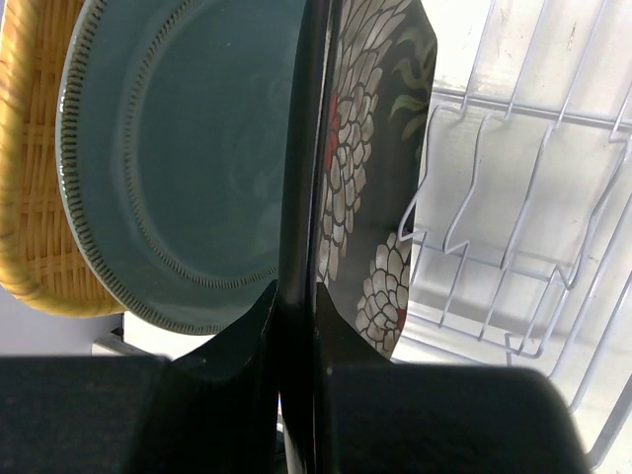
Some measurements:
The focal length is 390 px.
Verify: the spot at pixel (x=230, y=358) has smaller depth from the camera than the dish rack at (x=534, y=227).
Yes
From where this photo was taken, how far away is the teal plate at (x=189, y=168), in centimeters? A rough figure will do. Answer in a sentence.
Measured from the camera, the teal plate at (x=189, y=168) is 19 cm away.
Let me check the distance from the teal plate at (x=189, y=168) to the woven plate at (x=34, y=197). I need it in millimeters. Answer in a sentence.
Going straight from the teal plate at (x=189, y=168) to the woven plate at (x=34, y=197) covers 68 mm.
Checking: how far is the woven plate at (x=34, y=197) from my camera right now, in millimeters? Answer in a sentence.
The woven plate at (x=34, y=197) has a depth from the camera of 171 mm.
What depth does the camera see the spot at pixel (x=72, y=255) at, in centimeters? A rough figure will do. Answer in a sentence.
From the lens, the spot at pixel (x=72, y=255) is about 19 cm away.
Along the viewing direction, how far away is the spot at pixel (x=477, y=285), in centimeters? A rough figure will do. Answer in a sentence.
The spot at pixel (x=477, y=285) sits 31 cm from the camera.
